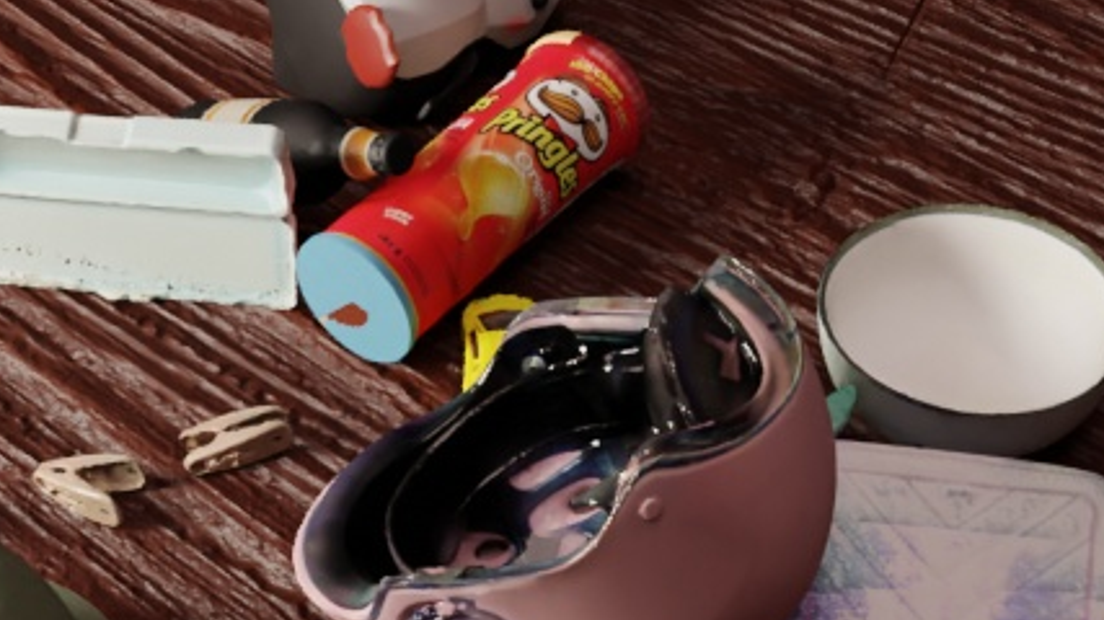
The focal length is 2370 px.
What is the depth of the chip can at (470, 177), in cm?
132.1
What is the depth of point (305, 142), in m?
1.290
